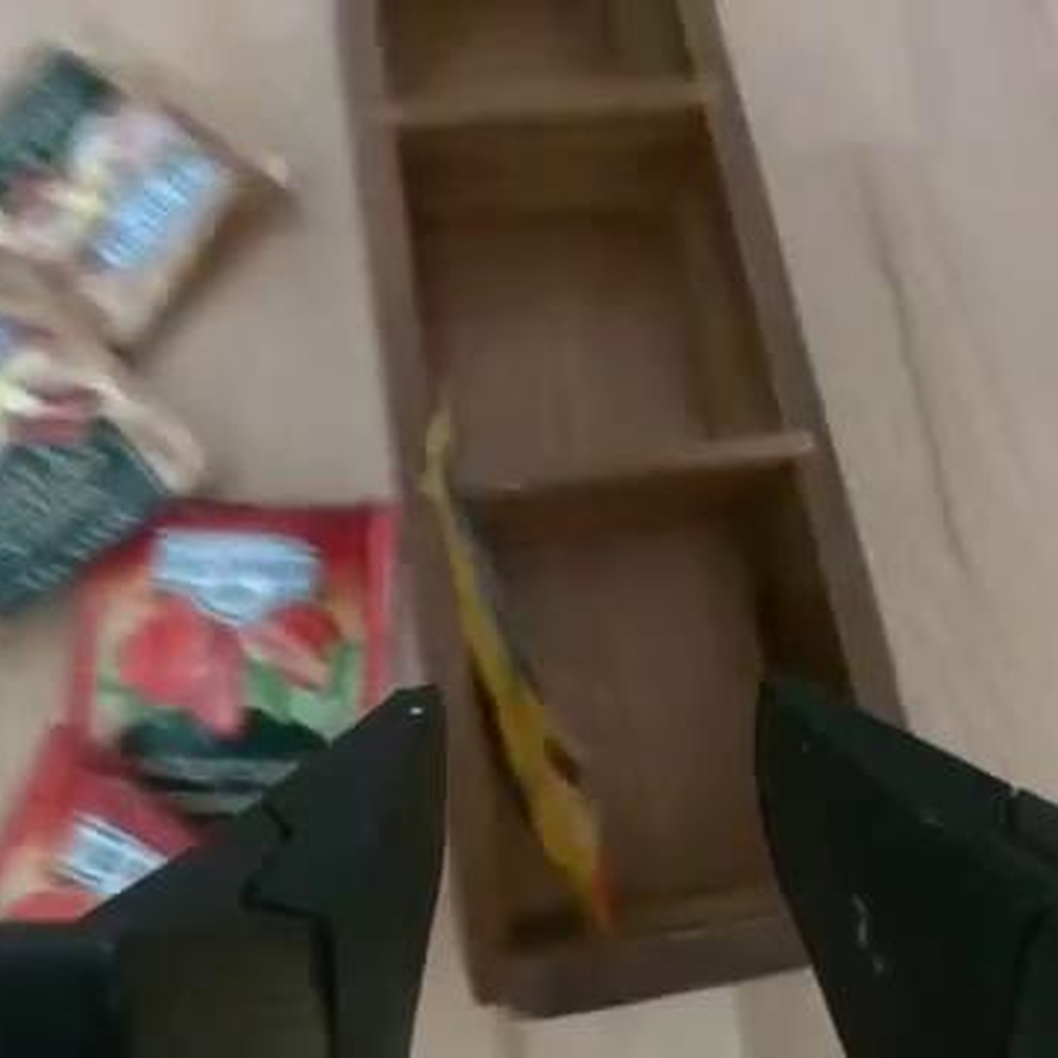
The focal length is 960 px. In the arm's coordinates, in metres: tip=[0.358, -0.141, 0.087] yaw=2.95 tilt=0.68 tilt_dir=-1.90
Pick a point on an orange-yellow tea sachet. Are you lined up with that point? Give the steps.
Orange-yellow tea sachet: at (518, 715)
Where the gripper would land, going straight down: (543, 748)
Gap right in the picture ≈ -0.004 m
Gap up in the picture ≈ 0.005 m
Picture right, in the arm's axes = (cos(yaw), sin(yaw)) = (cos(2.95), sin(2.95)) = (-0.982, 0.190)
Picture up, in the arm's axes = (-sin(yaw), cos(yaw)) = (-0.190, -0.982)
Move = gap right × picture right + gap up × picture up = -0.004 × (-0.982, 0.190) + 0.005 × (-0.190, -0.982) = (0.003, -0.006) m
New position = tip + move = (0.358, -0.141) + (0.003, -0.006) = (0.361, -0.147) m
Distance to move = √(0.003² + (-0.006)²) = 0.007 m
Lined up (within 0.02 m)? 0.007 < 0.02, so yes
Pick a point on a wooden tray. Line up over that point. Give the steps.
Wooden tray: at (736, 468)
Where the gripper would land, going straight down: (543, 748)
Gap right in the picture ≈ 0.037 m
Gap up in the picture ≈ 0.052 m
Picture right, in the arm's axes = (cos(yaw), sin(yaw)) = (cos(2.95), sin(2.95)) = (-0.982, 0.190)
Picture up, in the arm's axes = (-sin(yaw), cos(yaw)) = (-0.190, -0.982)
Move = gap right × picture right + gap up × picture up = 0.037 × (-0.982, 0.190) + 0.052 × (-0.190, -0.982) = (-0.046, -0.044) m
New position = tip + move = (0.358, -0.141) + (-0.046, -0.044) = (0.312, -0.185) m
Distance to move = √((-0.046)² + (-0.044)²) = 0.064 m
Already lined up (within 0.02 m)? 0.064 ≥ 0.02, so no
